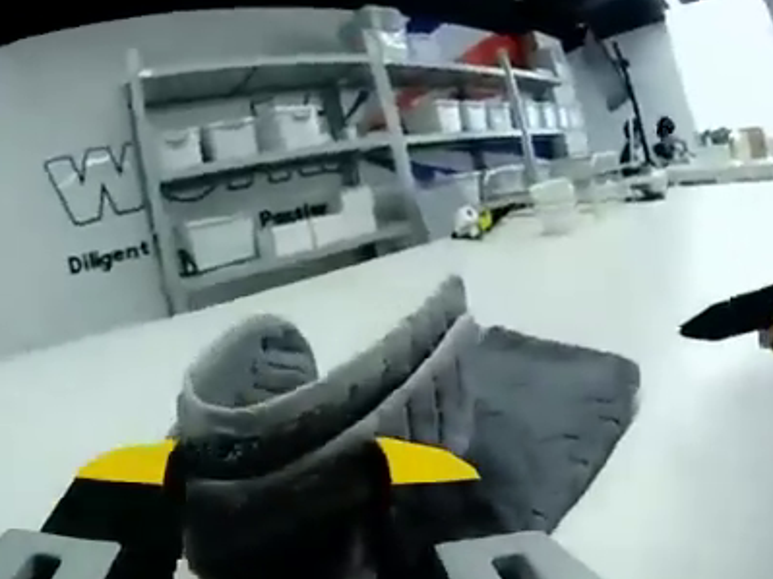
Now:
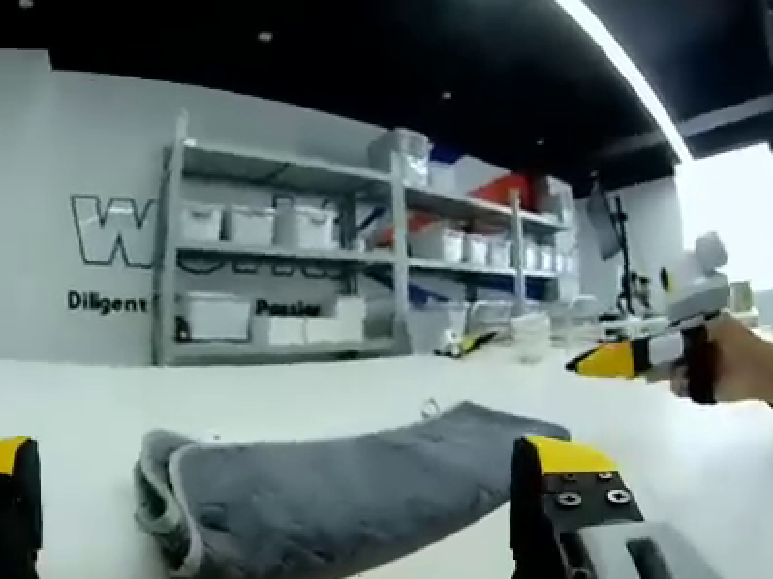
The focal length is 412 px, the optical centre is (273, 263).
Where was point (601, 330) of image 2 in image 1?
[626, 186]
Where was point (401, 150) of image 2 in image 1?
[374, 27]
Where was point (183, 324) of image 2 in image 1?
[187, 257]
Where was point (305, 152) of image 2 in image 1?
[271, 50]
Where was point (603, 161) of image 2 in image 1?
[589, 11]
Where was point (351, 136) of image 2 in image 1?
[318, 22]
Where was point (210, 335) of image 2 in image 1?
[217, 262]
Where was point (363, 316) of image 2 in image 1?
[371, 205]
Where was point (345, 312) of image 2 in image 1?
[352, 205]
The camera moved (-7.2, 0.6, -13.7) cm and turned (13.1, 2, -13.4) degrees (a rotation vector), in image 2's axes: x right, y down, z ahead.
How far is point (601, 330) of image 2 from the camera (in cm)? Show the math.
In image 1: (626, 186)
Lens distortion: too large to triangulate
Depth by eye ≈ 124.2 cm
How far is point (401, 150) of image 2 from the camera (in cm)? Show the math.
In image 1: (374, 27)
Lens distortion: too large to triangulate
Depth by eye ≈ 291.2 cm
